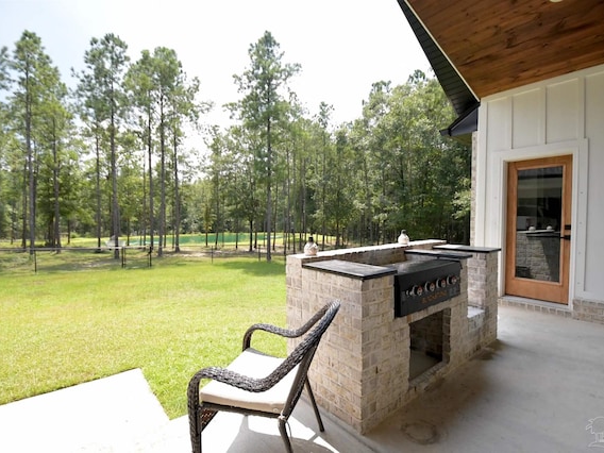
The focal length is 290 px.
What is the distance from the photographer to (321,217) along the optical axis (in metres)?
18.5

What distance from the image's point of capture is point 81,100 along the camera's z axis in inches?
536

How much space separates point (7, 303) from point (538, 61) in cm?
951

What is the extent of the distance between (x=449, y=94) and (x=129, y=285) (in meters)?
8.59

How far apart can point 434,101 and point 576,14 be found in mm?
12719

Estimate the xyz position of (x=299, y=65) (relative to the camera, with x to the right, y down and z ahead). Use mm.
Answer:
(-112, -7440, 13523)

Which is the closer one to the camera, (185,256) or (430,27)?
(430,27)

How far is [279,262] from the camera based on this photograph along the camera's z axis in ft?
45.9

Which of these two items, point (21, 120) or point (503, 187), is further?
point (21, 120)

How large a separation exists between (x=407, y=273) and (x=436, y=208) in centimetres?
1247

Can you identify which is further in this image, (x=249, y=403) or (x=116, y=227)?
(x=116, y=227)

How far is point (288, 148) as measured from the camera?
54.8 feet

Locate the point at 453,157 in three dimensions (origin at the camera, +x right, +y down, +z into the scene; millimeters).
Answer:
(6992, -3165, 13418)

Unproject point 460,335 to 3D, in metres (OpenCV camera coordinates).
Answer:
(1.36, 0.93, 2.48)

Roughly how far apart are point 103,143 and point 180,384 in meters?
16.3

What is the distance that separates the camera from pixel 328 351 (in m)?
1.89

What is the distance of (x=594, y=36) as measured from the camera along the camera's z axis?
121 inches

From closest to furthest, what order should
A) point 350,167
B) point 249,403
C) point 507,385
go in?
point 249,403, point 507,385, point 350,167

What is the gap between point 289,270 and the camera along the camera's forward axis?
87.7 inches

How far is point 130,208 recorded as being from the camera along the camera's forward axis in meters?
21.1

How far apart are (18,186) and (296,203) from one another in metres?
15.5

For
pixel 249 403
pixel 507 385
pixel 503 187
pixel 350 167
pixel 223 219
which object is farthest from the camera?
pixel 223 219

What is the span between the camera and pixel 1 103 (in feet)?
33.5
